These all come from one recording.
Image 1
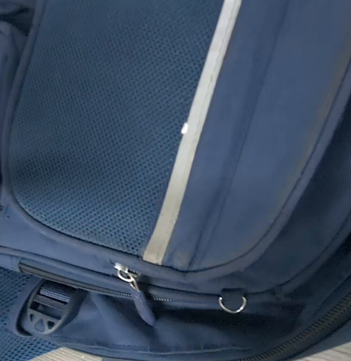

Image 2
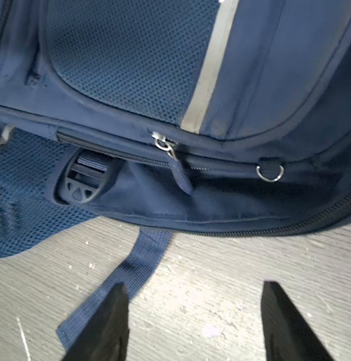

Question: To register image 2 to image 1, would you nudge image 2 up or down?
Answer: Down

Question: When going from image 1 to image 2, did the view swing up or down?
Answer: Down

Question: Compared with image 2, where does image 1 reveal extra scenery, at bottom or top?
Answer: Top

